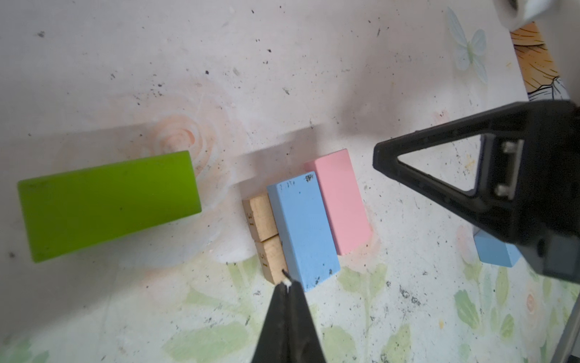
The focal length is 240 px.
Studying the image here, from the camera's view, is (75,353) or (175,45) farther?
(175,45)

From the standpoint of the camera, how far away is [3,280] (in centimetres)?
10.7

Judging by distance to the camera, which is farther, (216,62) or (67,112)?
(216,62)

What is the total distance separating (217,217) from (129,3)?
0.128 meters

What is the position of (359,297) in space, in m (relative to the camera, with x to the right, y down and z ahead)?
(0.055, 0.084, 0.200)

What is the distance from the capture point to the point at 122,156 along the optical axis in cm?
12.9

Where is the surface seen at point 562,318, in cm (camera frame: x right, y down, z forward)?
(41.0, 19.0, 38.6)

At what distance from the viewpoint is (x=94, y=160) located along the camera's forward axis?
0.402 feet

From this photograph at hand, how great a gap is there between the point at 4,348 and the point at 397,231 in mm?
248

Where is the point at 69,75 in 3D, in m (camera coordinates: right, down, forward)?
(-0.112, -0.050, 0.119)

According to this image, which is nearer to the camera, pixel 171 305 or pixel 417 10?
pixel 171 305

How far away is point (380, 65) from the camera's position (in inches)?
9.19

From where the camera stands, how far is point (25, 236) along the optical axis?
11.0 cm

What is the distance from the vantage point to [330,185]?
0.514ft

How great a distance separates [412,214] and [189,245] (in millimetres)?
200

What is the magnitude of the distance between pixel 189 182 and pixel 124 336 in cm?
7.9

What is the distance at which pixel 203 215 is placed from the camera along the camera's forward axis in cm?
14.6

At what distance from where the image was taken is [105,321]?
123mm

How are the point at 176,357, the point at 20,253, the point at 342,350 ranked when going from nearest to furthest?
the point at 20,253
the point at 176,357
the point at 342,350

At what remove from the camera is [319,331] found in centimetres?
18.0

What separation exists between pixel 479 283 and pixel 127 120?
367 millimetres

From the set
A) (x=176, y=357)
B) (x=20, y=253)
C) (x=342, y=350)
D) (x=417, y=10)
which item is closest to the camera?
(x=20, y=253)

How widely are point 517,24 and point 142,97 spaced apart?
0.666ft
